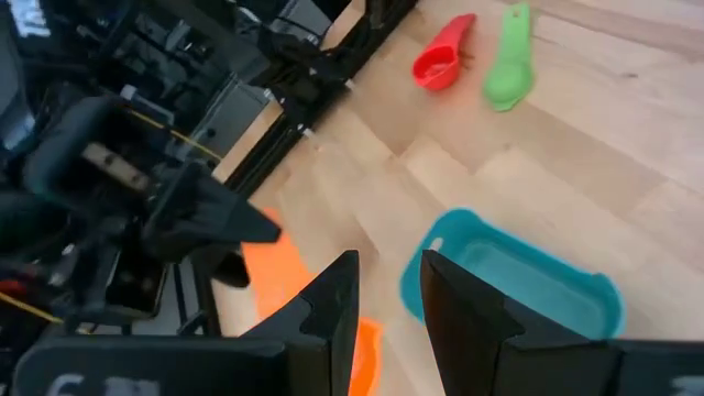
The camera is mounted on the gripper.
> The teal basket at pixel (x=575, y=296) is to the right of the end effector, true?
Yes.
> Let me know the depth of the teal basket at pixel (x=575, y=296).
Approx. 284 millimetres.
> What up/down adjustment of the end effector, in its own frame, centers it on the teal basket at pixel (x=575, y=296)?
113 millimetres down.
